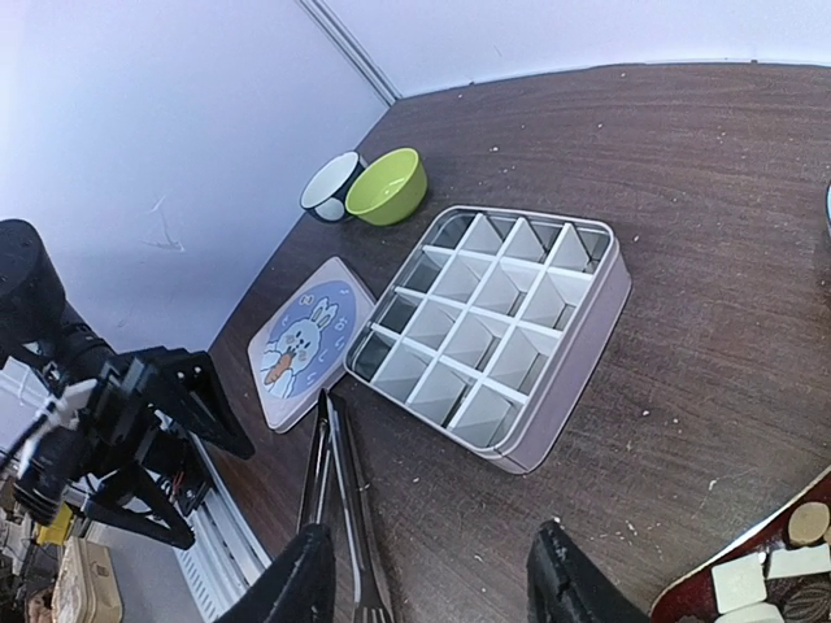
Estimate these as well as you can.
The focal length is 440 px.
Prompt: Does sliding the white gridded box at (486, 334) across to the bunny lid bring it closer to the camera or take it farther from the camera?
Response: farther

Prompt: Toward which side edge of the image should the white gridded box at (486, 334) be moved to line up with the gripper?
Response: left

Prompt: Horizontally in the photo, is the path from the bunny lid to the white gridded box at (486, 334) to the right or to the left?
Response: right

